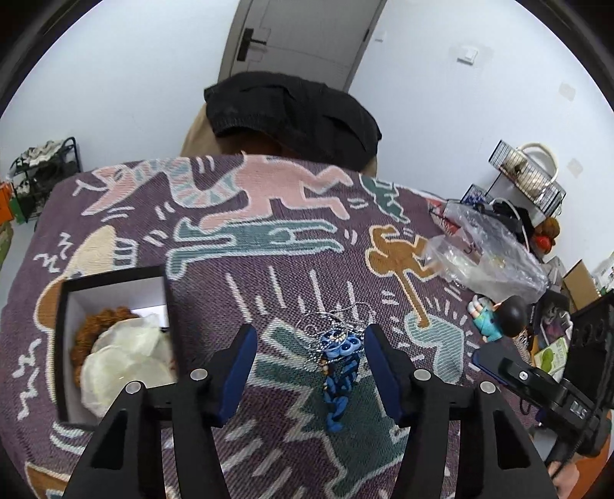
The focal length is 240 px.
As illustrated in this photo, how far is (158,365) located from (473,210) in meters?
0.55

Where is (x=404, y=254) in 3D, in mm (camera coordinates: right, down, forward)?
(151, -20, 354)

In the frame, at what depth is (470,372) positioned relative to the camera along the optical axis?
239 millimetres

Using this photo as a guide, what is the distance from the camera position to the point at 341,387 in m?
0.18

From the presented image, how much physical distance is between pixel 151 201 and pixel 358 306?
31.1cm

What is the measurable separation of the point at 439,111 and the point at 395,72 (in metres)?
0.42

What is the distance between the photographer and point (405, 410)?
0.205 feet

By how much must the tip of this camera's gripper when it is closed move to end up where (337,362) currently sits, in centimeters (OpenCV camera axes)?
(2.6, 5.2, 7.1)

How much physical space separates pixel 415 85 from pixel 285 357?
131.2 cm

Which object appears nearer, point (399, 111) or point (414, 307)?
point (414, 307)

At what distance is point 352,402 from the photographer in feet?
0.62

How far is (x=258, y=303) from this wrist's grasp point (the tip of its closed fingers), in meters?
0.11

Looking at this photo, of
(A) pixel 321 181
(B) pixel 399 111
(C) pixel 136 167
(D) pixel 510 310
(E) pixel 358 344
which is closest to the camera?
(E) pixel 358 344

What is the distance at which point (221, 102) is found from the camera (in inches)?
16.11

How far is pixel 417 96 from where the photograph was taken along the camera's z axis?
2.793 feet

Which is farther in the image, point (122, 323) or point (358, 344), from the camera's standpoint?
point (358, 344)

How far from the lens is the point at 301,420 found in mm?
166

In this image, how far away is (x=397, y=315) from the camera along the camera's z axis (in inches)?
10.65

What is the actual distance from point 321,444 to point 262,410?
0.190ft

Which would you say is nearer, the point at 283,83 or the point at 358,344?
the point at 358,344

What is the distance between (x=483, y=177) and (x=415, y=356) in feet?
2.72

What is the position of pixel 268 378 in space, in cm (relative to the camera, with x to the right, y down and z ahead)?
(-3.5, 9.5, 18.3)

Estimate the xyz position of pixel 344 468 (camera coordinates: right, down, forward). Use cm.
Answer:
(3.0, 16.9, 14.3)

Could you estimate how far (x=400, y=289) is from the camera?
0.988ft

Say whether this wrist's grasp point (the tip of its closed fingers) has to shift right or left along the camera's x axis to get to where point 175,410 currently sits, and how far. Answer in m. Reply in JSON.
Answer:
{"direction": "left", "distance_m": 0.041}

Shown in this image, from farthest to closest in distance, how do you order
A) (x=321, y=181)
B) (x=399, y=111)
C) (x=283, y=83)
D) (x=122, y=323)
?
1. (x=399, y=111)
2. (x=283, y=83)
3. (x=321, y=181)
4. (x=122, y=323)

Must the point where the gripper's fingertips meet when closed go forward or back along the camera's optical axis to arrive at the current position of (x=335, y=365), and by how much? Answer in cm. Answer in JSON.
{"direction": "forward", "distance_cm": 6.8}
